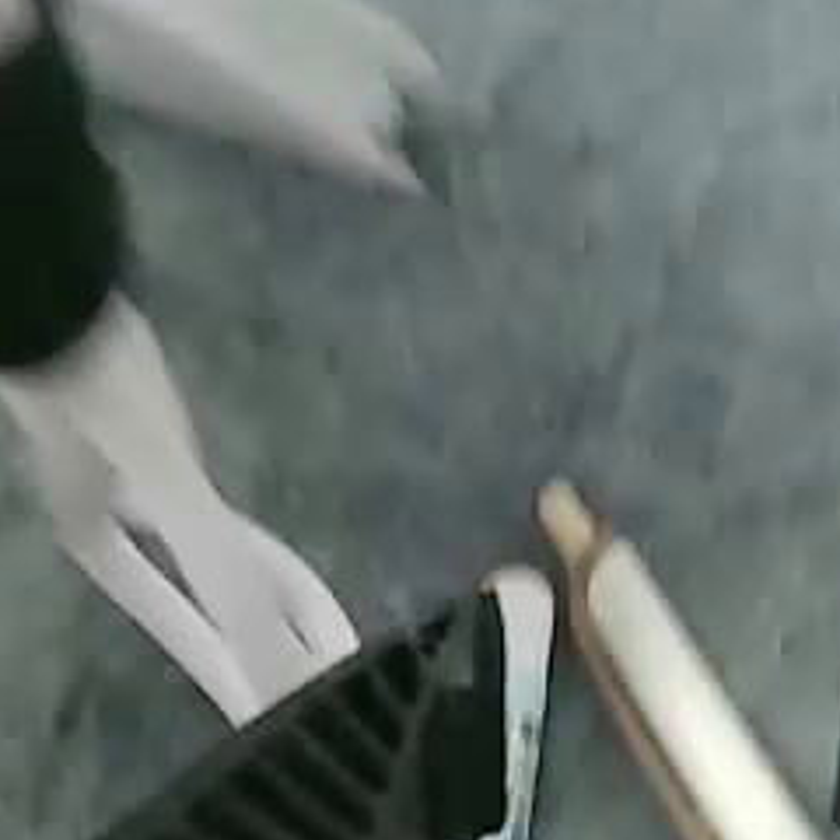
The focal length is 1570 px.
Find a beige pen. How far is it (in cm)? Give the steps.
Position in the image: (705, 775)
Edge pixels: (670, 816), (767, 753)
Apparent size = √((767 - 670)² + (816 - 753)²) = 116 px
Actual size ≈ 1.6 cm
Depth = focal length × actual size / apparent size = 1570 × 1.6 / 116 = 21.7 cm
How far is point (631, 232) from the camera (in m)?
0.284
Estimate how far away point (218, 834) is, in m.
0.095
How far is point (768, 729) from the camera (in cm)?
22.6
